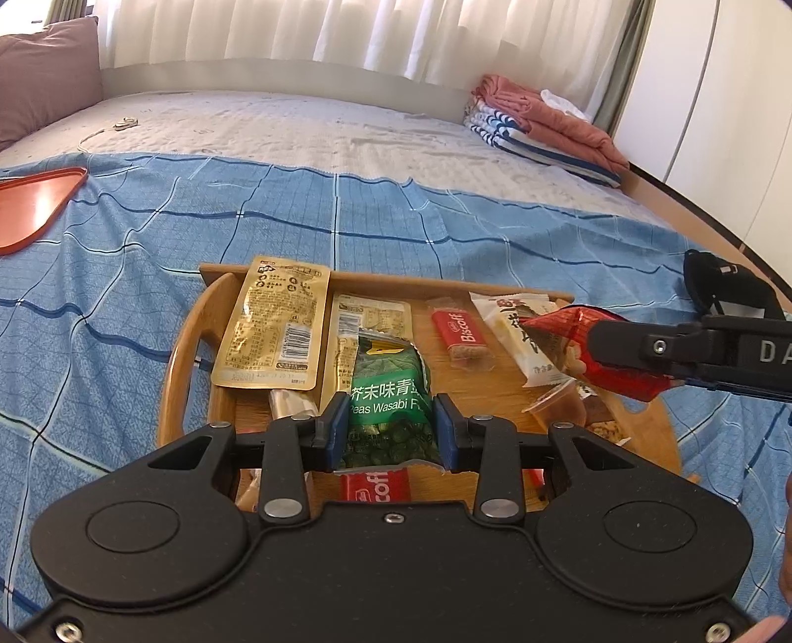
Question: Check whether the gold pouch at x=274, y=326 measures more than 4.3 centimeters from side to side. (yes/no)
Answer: Yes.

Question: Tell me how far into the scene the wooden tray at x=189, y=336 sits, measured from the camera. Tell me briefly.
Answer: Close to 19.5 centimeters.

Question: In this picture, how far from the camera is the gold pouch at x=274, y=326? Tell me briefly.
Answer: It's roughly 24.0 centimeters from the lens.

